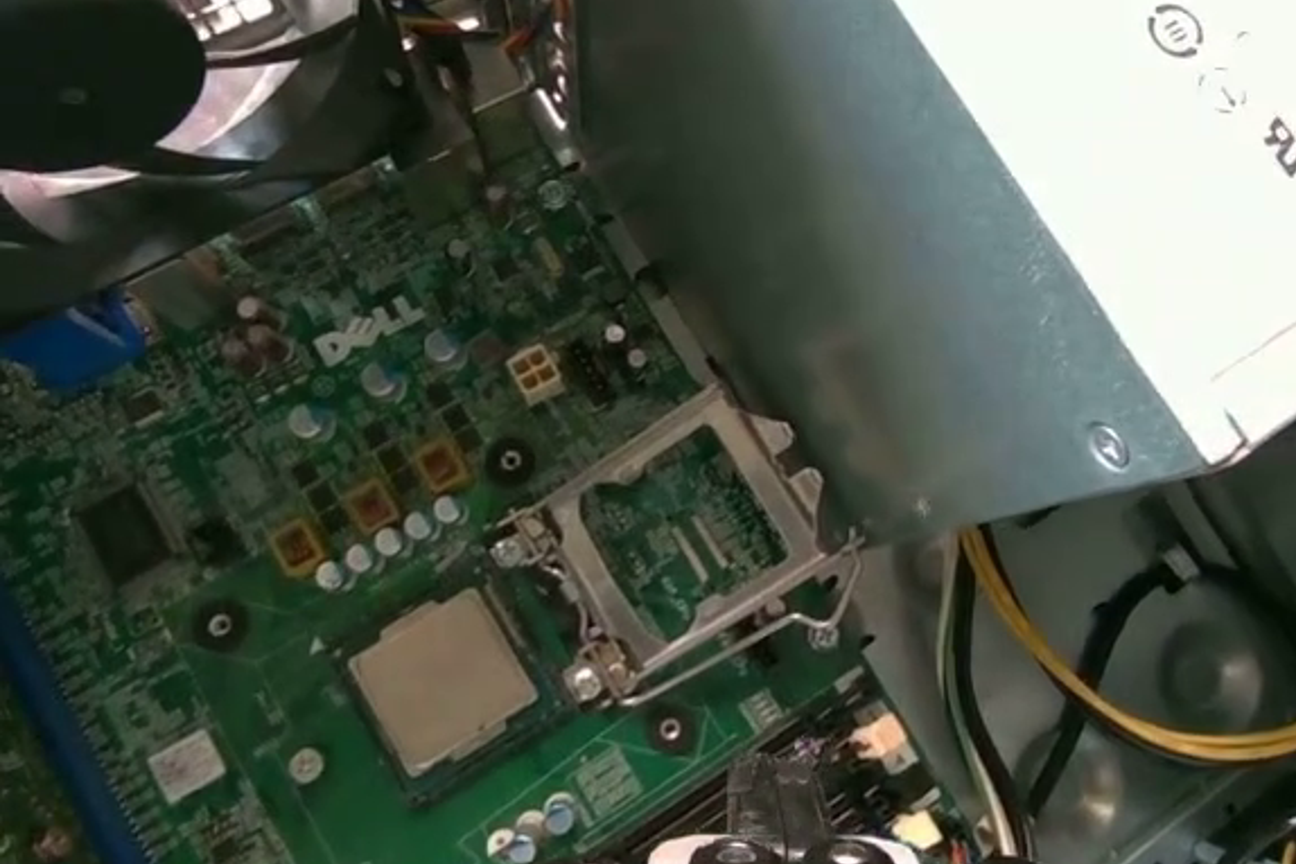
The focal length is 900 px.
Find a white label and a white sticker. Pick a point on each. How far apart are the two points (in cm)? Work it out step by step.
White label: pixel (389, 321), depth ~ 22.1 cm
White sticker: pixel (188, 765), depth ~ 19.6 cm
Offset across the image ~ 10.8 cm
Depth offset = 22.1 - 19.6 = 2.5 cm
Distance = sqrt(offset across the image**2 + depth offset**2) = sqrt(10.8**2 + 2.5**2) = 11.1 cm
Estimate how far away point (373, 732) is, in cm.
20.1
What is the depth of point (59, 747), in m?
0.18
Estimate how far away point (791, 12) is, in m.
0.11
